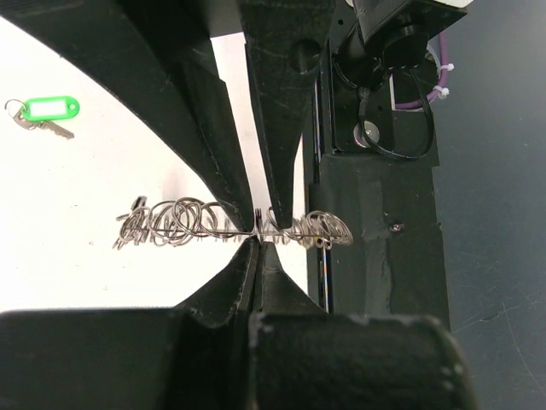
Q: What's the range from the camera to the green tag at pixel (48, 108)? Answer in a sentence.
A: The green tag at pixel (48, 108) has a depth from the camera of 31.2cm.
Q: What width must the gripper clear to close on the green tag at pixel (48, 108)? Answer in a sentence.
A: The true width of the green tag at pixel (48, 108) is 2.1cm.
